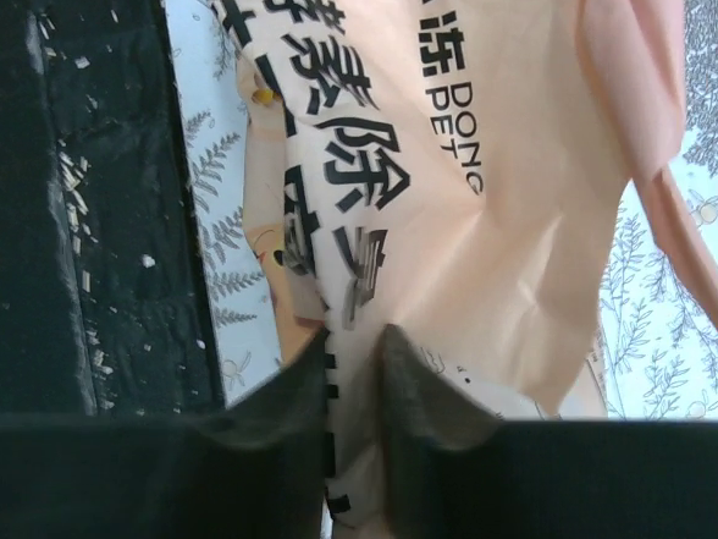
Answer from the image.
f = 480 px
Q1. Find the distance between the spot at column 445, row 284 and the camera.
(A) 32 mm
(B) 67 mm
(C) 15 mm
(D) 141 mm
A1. D

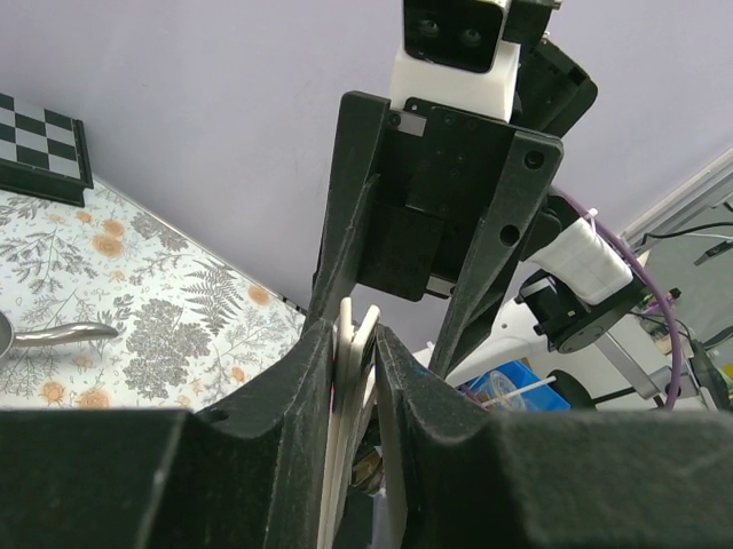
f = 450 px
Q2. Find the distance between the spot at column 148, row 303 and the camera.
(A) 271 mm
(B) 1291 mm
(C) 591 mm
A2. C

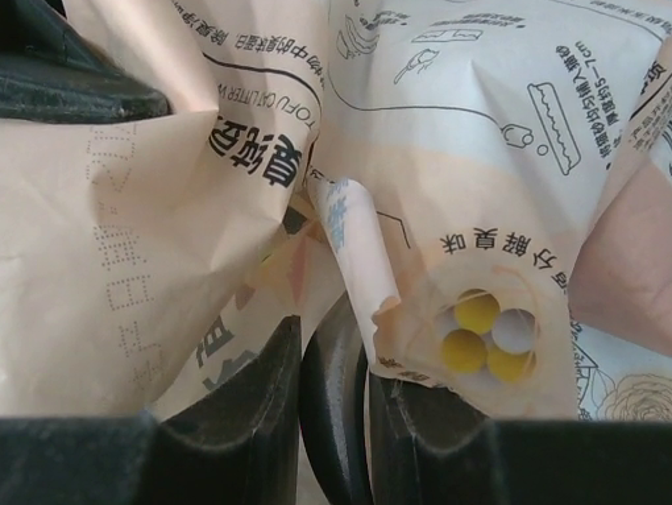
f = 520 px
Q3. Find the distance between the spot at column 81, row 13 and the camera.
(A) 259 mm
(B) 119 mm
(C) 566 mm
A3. B

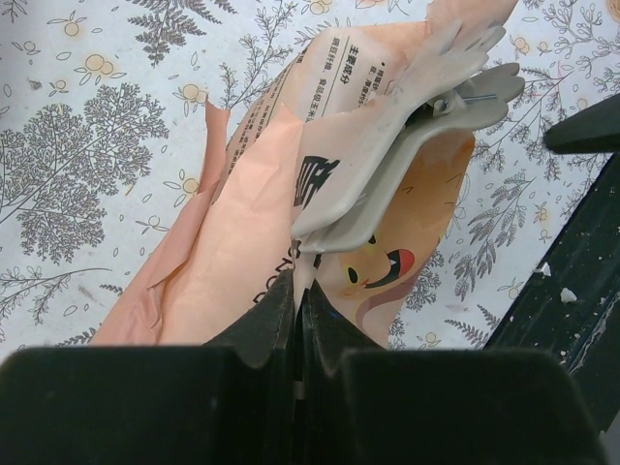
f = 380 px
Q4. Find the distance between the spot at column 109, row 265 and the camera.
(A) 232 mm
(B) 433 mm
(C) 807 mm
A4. A

